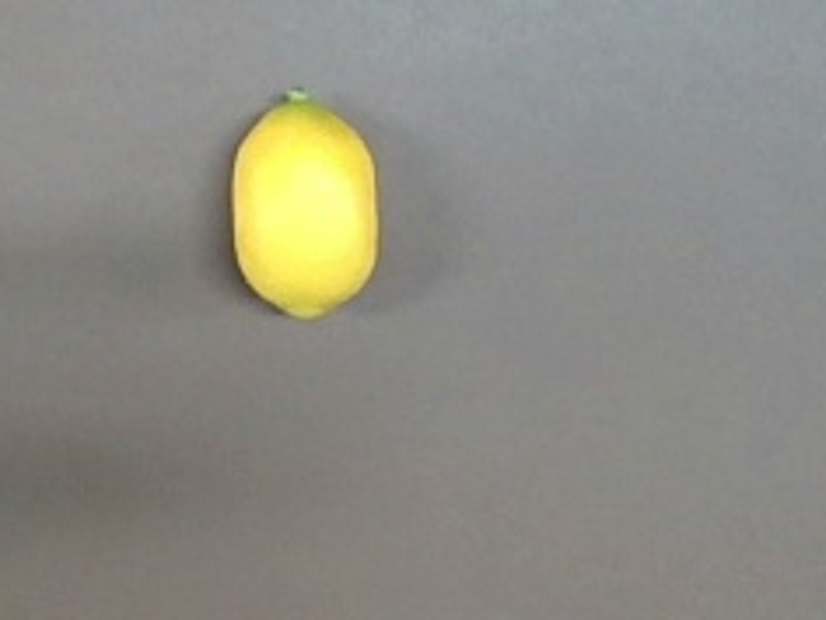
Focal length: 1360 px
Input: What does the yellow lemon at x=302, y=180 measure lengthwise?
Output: Around 9.0 cm.
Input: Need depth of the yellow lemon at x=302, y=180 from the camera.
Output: Around 53.5 cm.
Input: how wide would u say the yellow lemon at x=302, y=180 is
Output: Around 5.6 cm.
